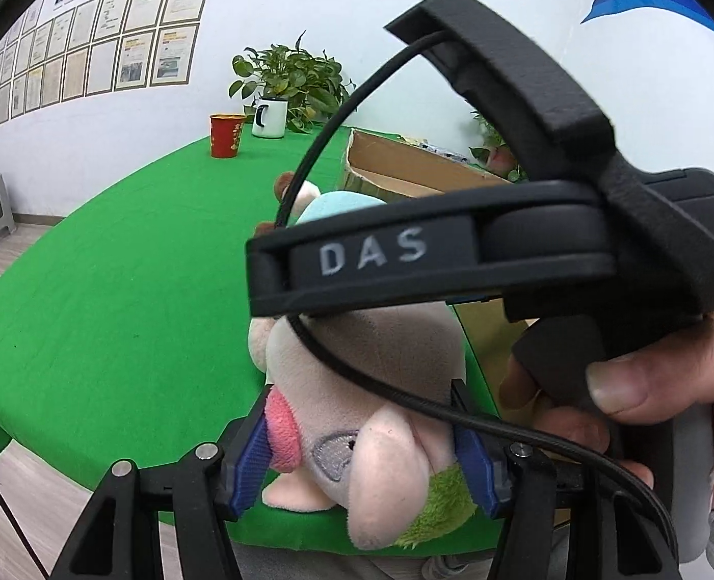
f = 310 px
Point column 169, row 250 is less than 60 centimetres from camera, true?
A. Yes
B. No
A.
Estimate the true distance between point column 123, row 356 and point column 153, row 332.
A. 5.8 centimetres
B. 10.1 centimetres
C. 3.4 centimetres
C.
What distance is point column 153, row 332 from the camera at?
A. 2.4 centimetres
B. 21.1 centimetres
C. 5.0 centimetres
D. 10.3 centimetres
B.
